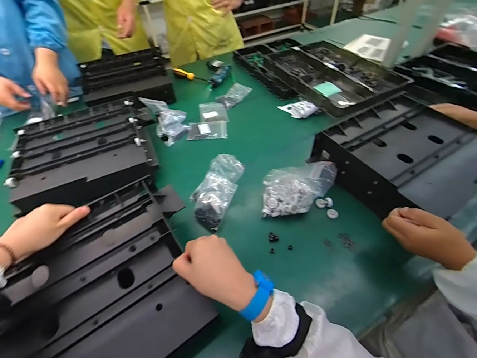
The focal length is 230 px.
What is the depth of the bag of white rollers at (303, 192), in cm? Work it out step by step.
Opposite edges: (263, 194), (334, 182)
Physical size ≈ 16.6 cm
Size in pixels = √((334 − 263)² + (194 − 182)²) = 72 px
Distance from the camera = focal length × physical size / size in pixels = 230 × 16.6 / 72 = 53.0 cm
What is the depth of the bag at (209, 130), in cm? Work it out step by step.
Opposite edges: (188, 131), (227, 129)
Physical size ≈ 13.4 cm
Size in pixels = √((227 − 188)² + (131 − 129)²) = 39 px
Distance from the camera = focal length × physical size / size in pixels = 230 × 13.4 / 39 = 79.0 cm
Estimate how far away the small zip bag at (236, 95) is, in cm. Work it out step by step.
Opposite edges: (226, 108), (251, 88)
Physical size ≈ 13.2 cm
Size in pixels = √((251 − 226)² + (108 − 88)²) = 32 px
Distance from the camera = focal length × physical size / size in pixels = 230 × 13.2 / 32 = 94.9 cm
